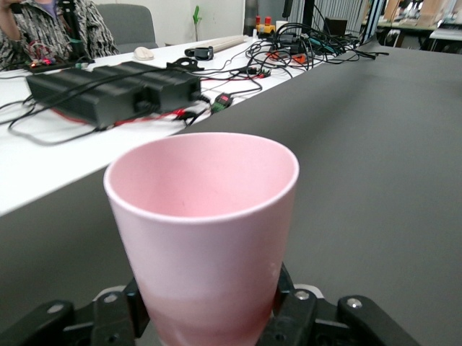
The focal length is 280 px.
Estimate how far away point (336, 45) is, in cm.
119.7
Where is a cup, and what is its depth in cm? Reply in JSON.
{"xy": [201, 202], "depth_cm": 13.8}
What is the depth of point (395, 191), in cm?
36.1
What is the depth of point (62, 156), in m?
0.43
